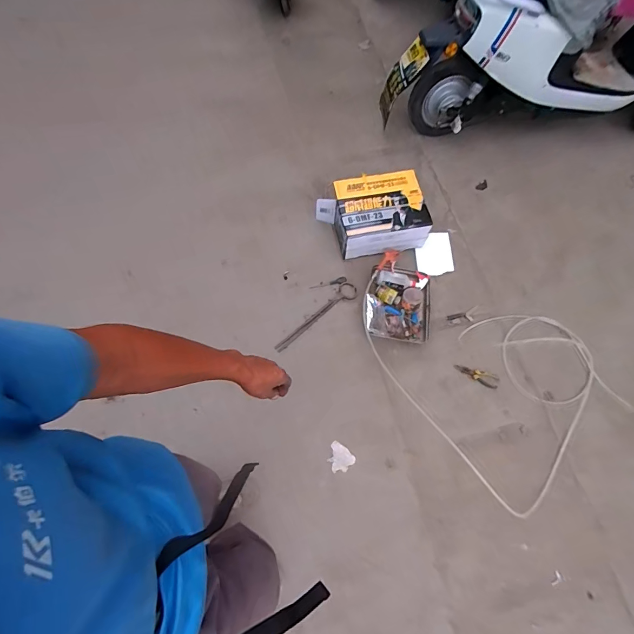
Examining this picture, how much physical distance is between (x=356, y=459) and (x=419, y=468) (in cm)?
23.4

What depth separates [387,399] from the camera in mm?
1506

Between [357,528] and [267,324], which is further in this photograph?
[267,324]

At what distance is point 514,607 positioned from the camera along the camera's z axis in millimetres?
1289

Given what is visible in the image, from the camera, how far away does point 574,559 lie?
4.331 feet

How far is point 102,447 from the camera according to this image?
45.6 centimetres

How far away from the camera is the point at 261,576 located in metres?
0.766

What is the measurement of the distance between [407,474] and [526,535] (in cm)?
44.9

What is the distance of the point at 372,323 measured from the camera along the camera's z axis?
5.292 ft

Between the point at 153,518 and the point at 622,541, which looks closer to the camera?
the point at 153,518

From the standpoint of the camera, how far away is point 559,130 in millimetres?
1943

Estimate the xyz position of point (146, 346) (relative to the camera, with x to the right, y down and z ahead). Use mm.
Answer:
(-211, 36, 468)

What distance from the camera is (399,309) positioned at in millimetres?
1643

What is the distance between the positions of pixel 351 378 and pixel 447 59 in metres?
1.513

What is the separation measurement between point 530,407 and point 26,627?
170.9 cm

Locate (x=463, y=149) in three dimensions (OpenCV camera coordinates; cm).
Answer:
(77.9, -88.9, 200.8)

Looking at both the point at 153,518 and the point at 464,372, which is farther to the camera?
the point at 464,372

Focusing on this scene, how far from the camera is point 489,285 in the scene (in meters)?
1.746

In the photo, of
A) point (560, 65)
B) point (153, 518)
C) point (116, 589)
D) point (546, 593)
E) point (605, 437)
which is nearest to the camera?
point (116, 589)

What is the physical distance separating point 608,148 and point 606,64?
1.296ft

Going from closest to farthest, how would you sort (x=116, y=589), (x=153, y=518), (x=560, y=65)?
(x=116, y=589) → (x=153, y=518) → (x=560, y=65)

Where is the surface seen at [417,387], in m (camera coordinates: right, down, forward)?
(0.408, 0.287, 1.537)

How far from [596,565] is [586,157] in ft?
6.118
